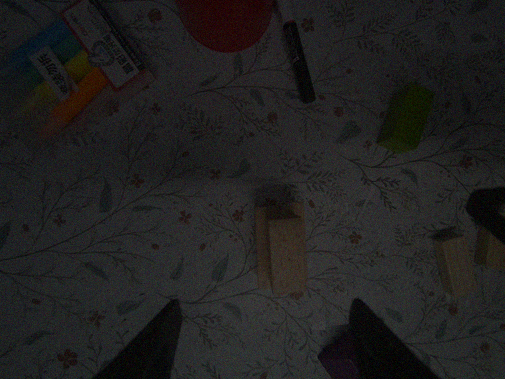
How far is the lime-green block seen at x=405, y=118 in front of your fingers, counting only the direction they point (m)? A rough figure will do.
Looks like 0.17 m.
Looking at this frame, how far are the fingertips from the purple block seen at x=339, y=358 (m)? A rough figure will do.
Close to 0.19 m.
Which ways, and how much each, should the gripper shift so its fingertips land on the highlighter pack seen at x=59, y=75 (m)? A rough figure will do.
Go 0.20 m left, 0.09 m up and 0.18 m forward.
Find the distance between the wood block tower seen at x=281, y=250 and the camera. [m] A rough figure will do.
Close to 0.18 m.
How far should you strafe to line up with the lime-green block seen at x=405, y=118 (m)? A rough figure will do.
0.15 m right, roughly.
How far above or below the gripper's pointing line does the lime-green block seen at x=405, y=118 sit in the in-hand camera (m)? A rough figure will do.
Moving 0.05 m up aligns it.
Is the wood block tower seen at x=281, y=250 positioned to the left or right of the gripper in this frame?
It's right for the wood block tower seen at x=281, y=250.
